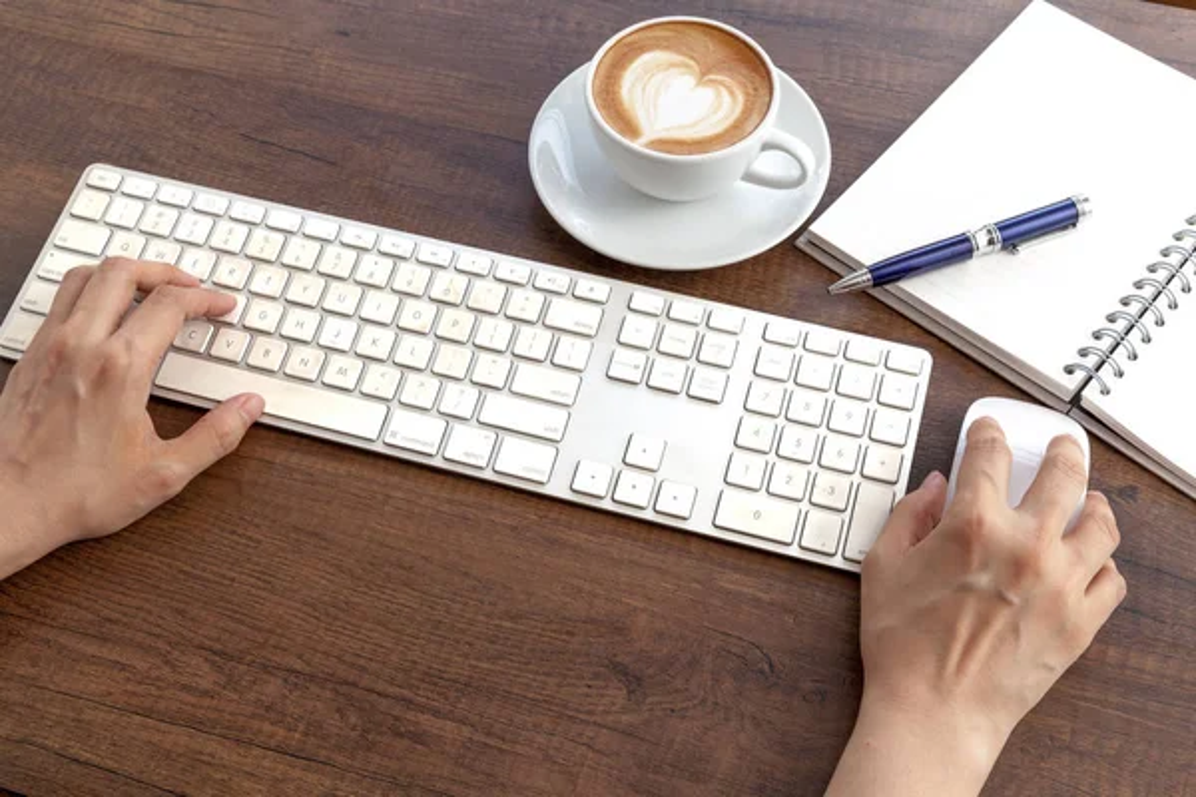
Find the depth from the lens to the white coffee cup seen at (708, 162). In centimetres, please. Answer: Approx. 77.2 cm.
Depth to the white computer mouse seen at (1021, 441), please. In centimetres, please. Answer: Approx. 74.7 cm.
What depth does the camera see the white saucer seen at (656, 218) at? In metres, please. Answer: Approx. 0.821 m.
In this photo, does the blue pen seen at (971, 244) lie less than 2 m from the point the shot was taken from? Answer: Yes.
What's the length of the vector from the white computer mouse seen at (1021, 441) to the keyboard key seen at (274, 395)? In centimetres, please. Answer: Approx. 35.0 cm.
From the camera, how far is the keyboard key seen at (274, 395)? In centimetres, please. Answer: Approx. 77.8 cm.
